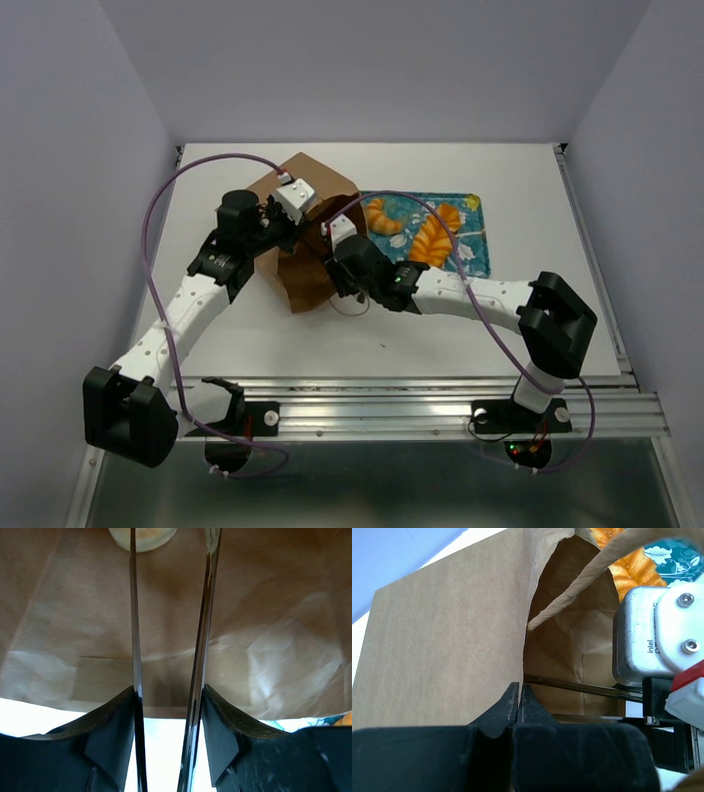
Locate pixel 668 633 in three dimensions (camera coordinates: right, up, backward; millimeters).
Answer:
(50, 11, -77)

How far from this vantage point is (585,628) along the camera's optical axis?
10.04 inches

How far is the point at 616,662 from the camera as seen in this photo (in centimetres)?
9.5

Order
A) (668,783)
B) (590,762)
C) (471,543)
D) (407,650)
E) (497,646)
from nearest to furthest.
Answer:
(590,762) → (497,646) → (407,650) → (668,783) → (471,543)

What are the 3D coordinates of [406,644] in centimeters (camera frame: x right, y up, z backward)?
(-12.4, 1.9, -21.4)

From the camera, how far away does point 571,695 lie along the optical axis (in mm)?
273

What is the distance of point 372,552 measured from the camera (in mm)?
417

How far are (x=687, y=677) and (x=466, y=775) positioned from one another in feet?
0.240

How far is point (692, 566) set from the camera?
393mm

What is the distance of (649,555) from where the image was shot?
1.353ft

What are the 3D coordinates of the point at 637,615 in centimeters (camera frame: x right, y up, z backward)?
(4.2, 1.9, -8.4)

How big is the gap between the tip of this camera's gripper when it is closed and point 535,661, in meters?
0.117

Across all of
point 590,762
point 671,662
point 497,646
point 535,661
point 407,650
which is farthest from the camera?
point 535,661

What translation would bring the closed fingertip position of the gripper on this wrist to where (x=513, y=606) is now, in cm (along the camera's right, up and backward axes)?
(-0.6, 5.7, -0.4)

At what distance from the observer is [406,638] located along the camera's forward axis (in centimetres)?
21.6

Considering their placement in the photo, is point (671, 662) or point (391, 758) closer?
point (391, 758)

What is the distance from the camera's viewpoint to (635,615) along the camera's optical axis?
8.4cm

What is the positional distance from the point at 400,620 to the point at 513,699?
0.190 m

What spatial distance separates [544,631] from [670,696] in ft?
0.631

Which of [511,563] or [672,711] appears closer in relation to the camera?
[672,711]

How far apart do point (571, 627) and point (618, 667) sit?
0.567 feet

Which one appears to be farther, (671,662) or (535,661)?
(535,661)

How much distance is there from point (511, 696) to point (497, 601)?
3.33 inches

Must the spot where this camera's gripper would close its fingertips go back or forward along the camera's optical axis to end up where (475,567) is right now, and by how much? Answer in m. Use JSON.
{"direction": "forward", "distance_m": 0.038}

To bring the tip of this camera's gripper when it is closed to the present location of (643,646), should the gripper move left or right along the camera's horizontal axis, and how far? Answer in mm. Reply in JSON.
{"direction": "right", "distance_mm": 48}

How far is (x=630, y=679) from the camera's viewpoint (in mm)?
84

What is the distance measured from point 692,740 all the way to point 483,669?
0.131 m
